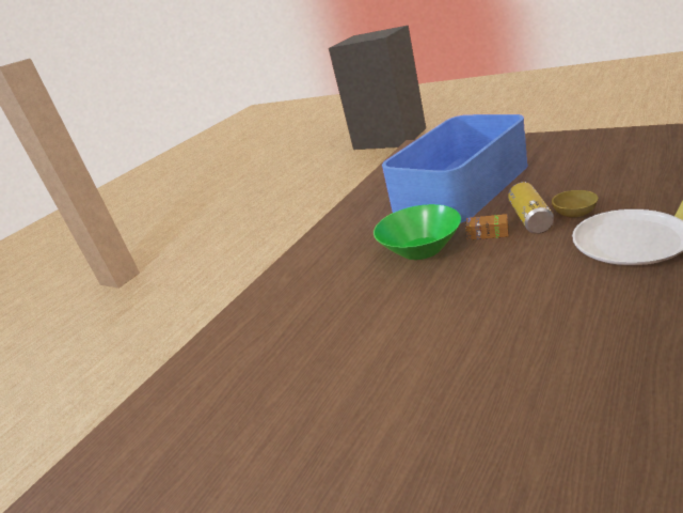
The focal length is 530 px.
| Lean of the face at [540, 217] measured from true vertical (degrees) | 1 |
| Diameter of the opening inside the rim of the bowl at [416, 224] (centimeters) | 16.6 |
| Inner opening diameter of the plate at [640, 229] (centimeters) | 17.1 |
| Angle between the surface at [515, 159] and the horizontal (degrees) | 90 |
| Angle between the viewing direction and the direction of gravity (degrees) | 62 |
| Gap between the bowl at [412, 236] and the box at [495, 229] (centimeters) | 1.8 |
